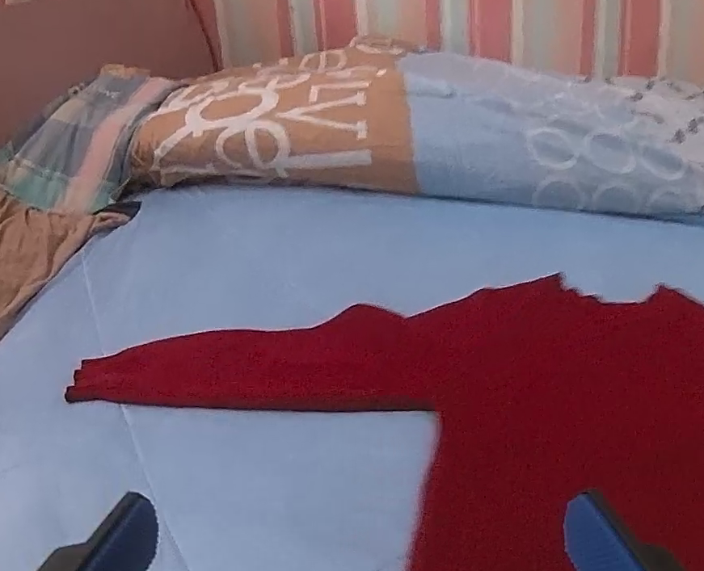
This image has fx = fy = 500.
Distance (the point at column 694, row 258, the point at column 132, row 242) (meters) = 0.899
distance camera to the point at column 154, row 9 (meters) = 1.407
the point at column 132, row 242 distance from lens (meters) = 0.783
